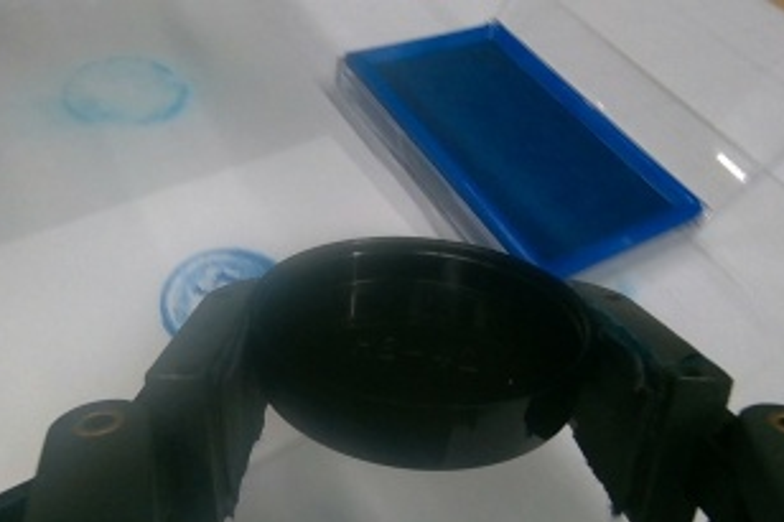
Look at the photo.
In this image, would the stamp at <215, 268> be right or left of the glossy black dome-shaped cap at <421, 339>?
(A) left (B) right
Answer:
(A)
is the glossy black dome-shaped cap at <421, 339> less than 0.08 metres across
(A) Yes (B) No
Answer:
(A)
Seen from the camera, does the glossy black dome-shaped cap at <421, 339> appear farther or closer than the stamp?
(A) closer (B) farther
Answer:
(A)
